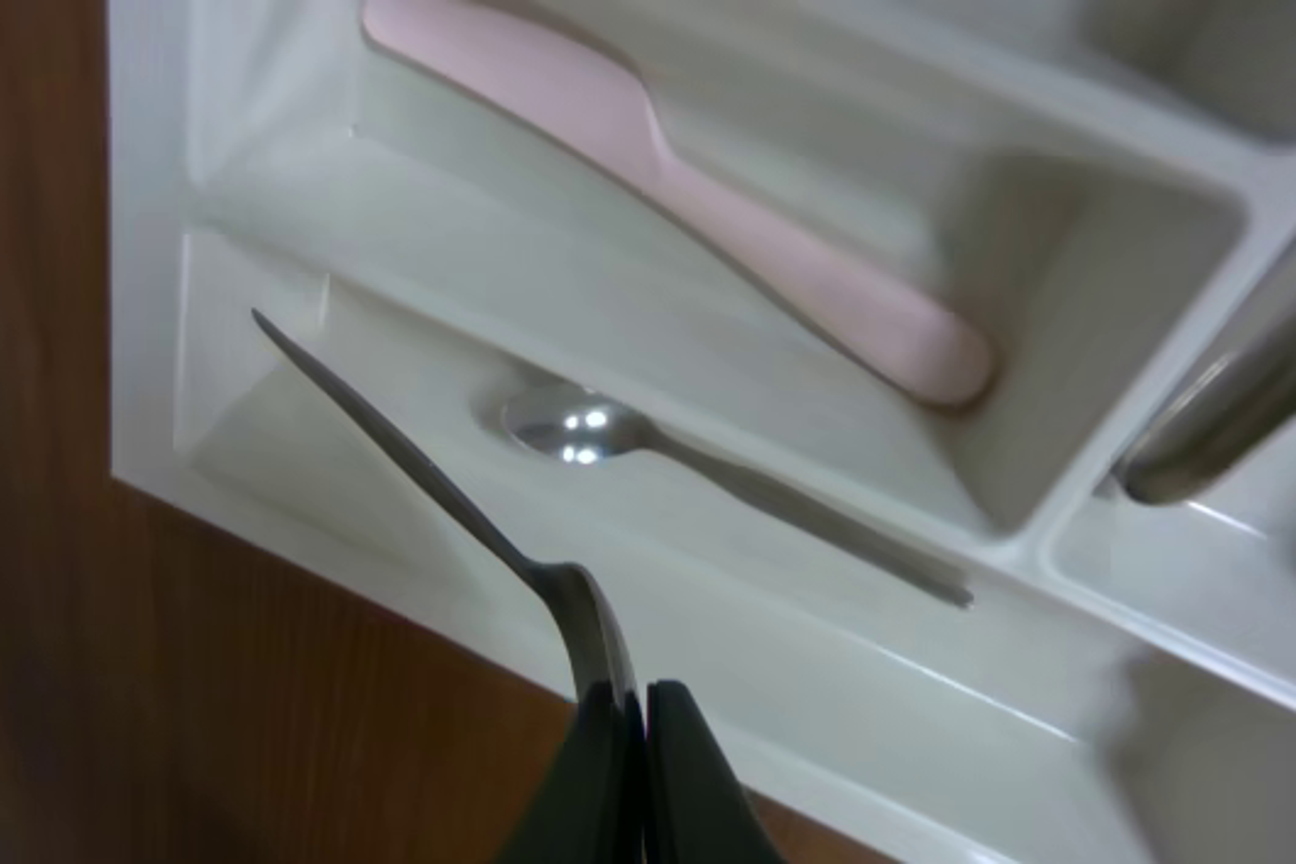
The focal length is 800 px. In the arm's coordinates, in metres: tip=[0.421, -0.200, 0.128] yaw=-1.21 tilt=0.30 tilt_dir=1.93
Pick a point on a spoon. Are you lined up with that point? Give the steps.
Spoon: at (562, 418)
Spot straight below the gripper: (780, 387)
Error right in the picture ≈ -0.062 m
Error up in the picture ≈ -0.022 m
Picture right, in the arm's axes = (cos(yaw), sin(yaw)) = (cos(-1.21), sin(-1.21)) = (0.353, -0.936)
Picture up, in the arm's axes = (-sin(yaw), cos(yaw)) = (0.936, 0.353)
Move = error right × picture right + error up × picture up = -0.062 × (0.353, -0.936) + (-0.022) × (0.936, 0.353) = (-0.042, 0.050) m
Target = tip + move = (0.421, -0.200) + (-0.042, 0.050) = (0.379, -0.150) m
Distance to move = √((-0.042)² + 0.050²) = 0.065 m
Lined up (within 0.02 m)? 0.065 ≥ 0.02, so no
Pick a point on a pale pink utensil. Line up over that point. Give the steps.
Pale pink utensil: at (486, 50)
Spot straight below the gripper: (780, 387)
Error right in the picture ≈ -0.080 m
Error up in the picture ≈ 0.073 m
Picture right, in the arm's axes = (cos(yaw), sin(yaw)) = (cos(-1.21), sin(-1.21)) = (0.353, -0.936)
Picture up, in the arm's axes = (-sin(yaw), cos(yaw)) = (0.936, 0.353)
Move = error right × picture right + error up × picture up = -0.080 × (0.353, -0.936) + 0.073 × (0.936, 0.353) = (0.040, 0.101) m
Target = tip + move = (0.421, -0.200) + (0.040, 0.101) = (0.461, -0.099) m
Distance to move = √(0.040² + 0.101²) = 0.109 m
Lined up before moving (within 0.02 m)? 0.109 ≥ 0.02, so no
